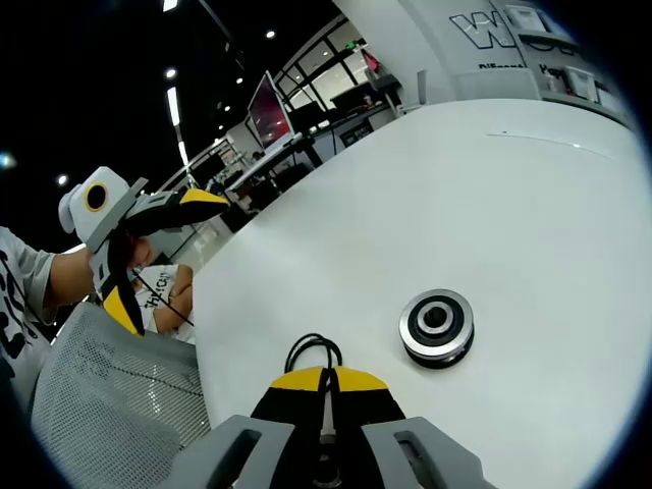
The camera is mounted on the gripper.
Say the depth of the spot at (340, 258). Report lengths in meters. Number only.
0.218

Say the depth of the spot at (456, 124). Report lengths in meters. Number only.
0.373

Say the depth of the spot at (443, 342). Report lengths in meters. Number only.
0.090

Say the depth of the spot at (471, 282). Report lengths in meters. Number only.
0.122

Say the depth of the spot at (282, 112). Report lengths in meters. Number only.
0.488

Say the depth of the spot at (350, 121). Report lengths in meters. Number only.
1.629

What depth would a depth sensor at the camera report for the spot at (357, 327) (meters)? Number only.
0.146

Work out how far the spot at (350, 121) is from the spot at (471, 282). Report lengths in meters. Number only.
1.960

